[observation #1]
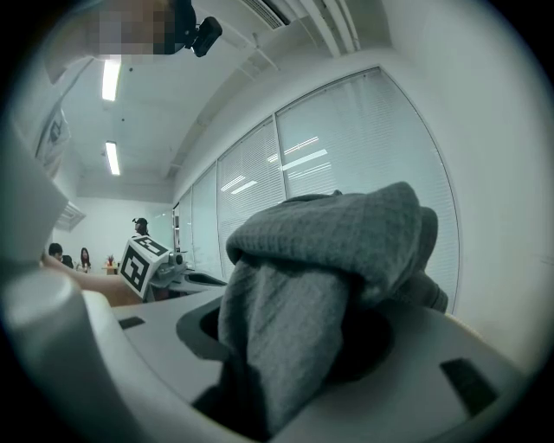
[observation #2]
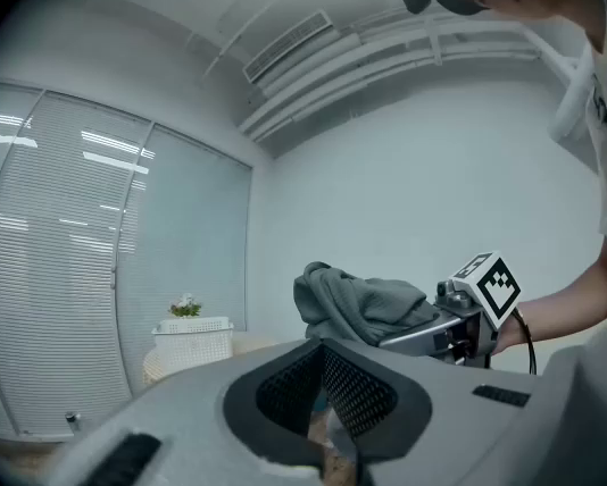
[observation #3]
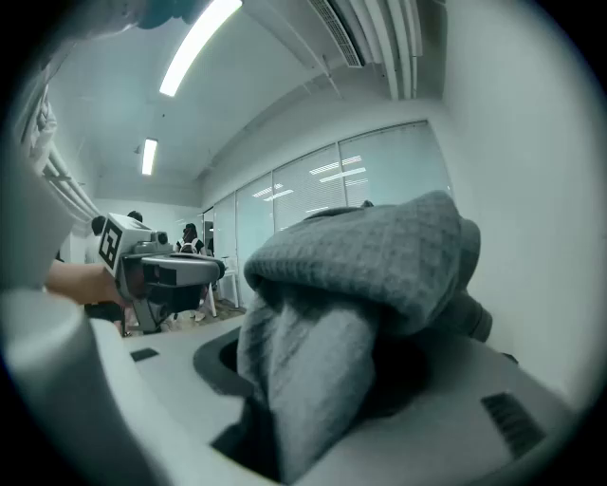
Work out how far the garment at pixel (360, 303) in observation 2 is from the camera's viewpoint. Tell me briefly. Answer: Close to 181 millimeters.
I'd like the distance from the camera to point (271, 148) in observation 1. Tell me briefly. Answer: The camera is 1137 millimeters from point (271, 148) in observation 1.
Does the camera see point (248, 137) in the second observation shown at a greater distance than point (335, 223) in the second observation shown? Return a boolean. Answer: true
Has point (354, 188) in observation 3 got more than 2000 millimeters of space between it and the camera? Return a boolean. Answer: false
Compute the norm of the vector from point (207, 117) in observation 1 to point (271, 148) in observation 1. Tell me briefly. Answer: They're about 2016 millimeters apart.
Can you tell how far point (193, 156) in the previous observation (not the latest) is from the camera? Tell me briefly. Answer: About 1354 millimeters.
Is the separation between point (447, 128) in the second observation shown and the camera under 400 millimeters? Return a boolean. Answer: false
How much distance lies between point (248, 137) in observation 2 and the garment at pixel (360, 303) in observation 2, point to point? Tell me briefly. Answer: Just about 2222 millimeters.
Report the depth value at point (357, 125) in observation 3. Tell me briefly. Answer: Somewhere near 1377 millimeters.
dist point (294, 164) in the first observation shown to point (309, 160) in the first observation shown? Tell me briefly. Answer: Approximately 128 millimeters.
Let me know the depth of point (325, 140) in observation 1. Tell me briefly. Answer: 849 millimeters from the camera.
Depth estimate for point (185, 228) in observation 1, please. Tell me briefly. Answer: Close to 2515 millimeters.
